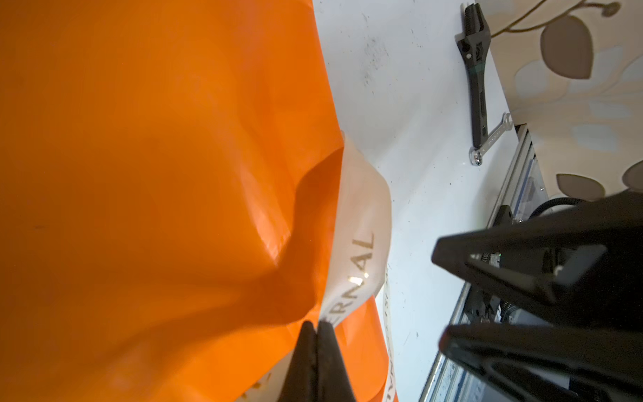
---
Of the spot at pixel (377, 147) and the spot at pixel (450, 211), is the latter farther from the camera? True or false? True.
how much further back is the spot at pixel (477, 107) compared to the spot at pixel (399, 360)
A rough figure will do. ~105 millimeters.
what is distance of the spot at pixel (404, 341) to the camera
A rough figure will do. ~249 millimeters.
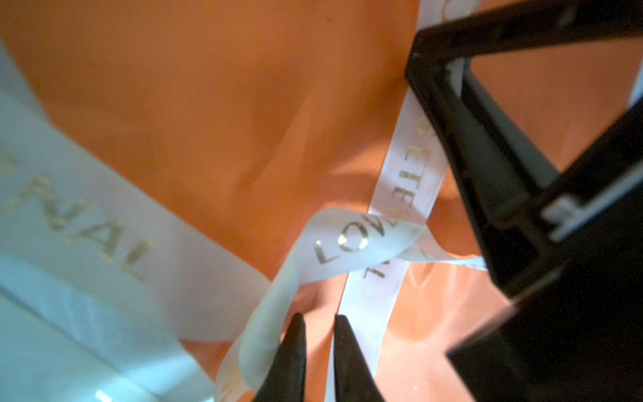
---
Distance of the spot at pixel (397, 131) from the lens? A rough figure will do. ~116 millimeters.
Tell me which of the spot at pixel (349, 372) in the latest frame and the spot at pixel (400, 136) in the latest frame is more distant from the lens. The spot at pixel (400, 136) in the latest frame.
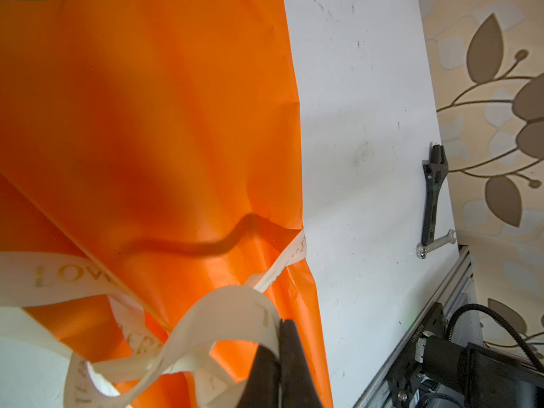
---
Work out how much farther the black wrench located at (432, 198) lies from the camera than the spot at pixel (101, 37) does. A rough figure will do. ~285 millimeters.
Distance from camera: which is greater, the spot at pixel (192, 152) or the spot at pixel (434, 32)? The spot at pixel (434, 32).
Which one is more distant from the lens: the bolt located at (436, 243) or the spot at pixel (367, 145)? The bolt located at (436, 243).
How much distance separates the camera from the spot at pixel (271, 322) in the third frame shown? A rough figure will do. ~88 millimeters.
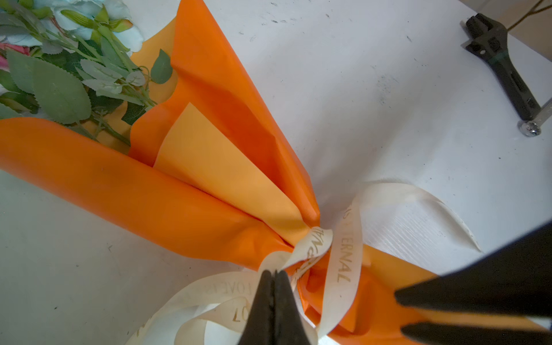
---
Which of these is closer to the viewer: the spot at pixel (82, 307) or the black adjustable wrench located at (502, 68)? The spot at pixel (82, 307).
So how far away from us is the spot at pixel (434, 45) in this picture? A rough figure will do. ~323 millimeters.
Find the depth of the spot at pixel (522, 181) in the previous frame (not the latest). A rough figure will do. ~446 millimeters.
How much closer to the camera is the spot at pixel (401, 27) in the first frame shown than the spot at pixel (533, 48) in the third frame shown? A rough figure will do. 120 millimeters.
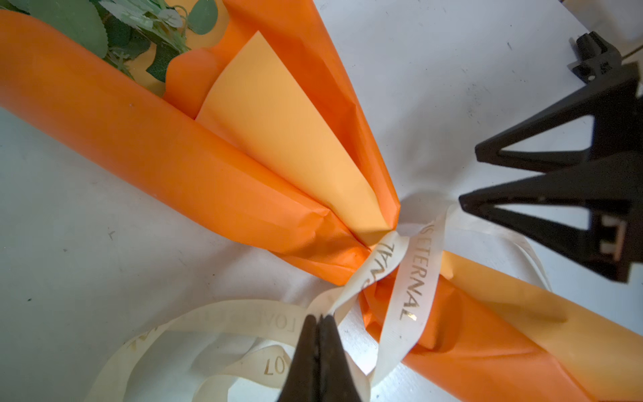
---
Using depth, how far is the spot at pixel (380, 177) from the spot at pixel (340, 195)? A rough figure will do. ~36 millimeters.
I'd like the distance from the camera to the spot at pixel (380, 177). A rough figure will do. ~166 millimeters.
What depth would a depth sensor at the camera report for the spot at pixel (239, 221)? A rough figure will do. ~150 millimeters.
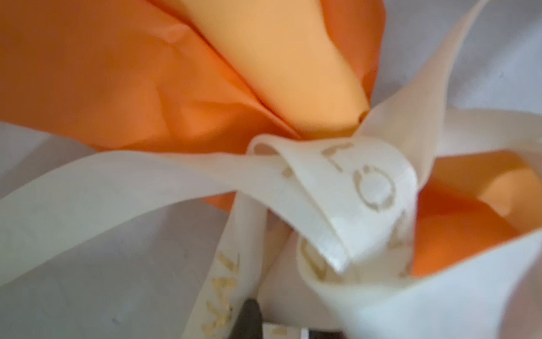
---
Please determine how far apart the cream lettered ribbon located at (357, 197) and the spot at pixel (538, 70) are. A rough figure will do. ~131 millimeters.
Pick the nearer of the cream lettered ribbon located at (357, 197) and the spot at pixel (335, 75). The cream lettered ribbon located at (357, 197).
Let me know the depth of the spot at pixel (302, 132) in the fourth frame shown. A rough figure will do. ~248 millimeters.
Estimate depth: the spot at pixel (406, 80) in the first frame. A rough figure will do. ~267 millimeters.
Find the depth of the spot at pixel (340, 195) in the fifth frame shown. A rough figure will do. ~155 millimeters.
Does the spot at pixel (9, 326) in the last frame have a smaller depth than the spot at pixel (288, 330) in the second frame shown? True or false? False.
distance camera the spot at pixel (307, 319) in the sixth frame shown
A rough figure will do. ~82 millimeters.
